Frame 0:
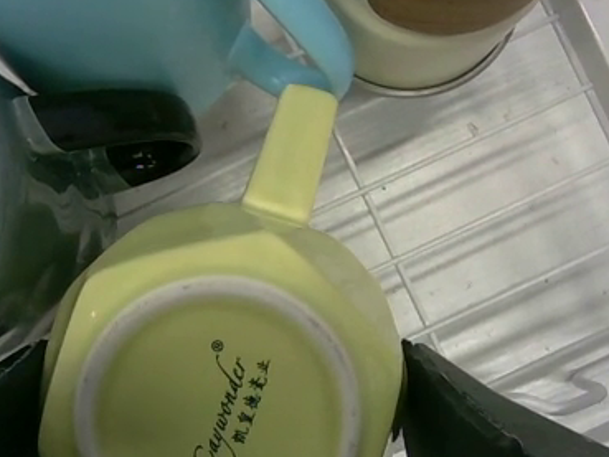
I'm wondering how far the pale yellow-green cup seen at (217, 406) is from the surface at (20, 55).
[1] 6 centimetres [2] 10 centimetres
2
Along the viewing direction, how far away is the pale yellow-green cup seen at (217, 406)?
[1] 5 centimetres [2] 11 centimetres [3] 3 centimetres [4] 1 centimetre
2
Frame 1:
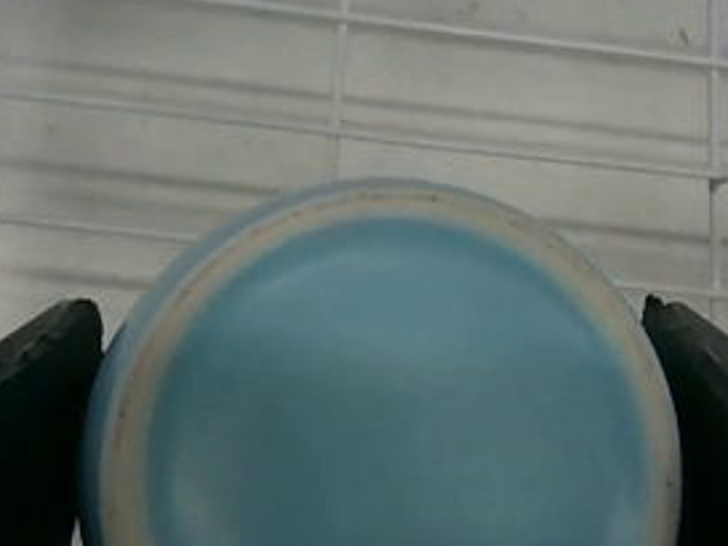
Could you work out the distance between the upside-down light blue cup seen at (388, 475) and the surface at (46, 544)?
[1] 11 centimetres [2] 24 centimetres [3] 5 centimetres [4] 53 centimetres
3
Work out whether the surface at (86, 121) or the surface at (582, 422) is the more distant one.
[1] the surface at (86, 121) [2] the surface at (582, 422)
1
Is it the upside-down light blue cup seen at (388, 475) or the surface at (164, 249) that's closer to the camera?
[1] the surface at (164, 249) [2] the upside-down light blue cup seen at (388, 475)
2
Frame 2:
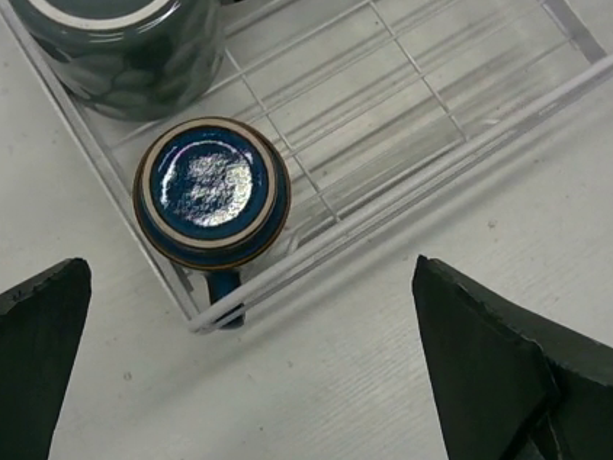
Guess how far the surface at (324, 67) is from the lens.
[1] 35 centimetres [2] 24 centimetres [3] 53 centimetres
1
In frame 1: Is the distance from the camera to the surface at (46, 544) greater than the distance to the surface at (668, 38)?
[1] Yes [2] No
2
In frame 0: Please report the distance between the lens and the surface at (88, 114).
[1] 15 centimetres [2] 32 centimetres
1
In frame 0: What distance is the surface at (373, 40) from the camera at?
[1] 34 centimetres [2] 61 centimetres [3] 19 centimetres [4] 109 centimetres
3
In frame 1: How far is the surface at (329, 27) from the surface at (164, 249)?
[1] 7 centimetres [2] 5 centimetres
1
